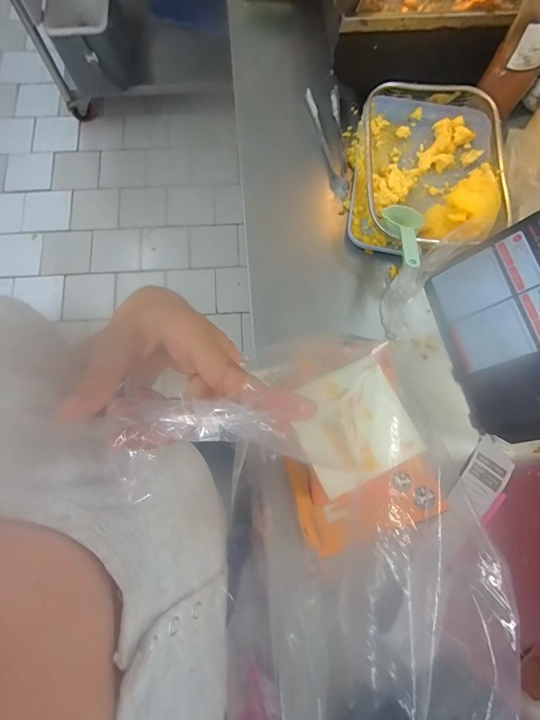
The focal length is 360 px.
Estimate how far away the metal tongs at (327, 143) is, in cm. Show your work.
Edge pixels: (330, 90), (347, 198)
True size: about 18.3 cm
Size in the image = sqrt((347 - 330)^2 + (198 - 90)^2) = 109 px
Depth = focal length * true size / size in the image = 360 * 18.3 / 109 = 60.4 cm
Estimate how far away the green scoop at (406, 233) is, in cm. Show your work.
Edge pixels: (389, 206), (419, 265)
True size: about 9.6 cm
Size in the image = sqrt((419 - 389)^2 + (265 - 206)^2) = 66 px
Depth = focal length * true size / size in the image = 360 * 9.6 / 66 = 52.4 cm
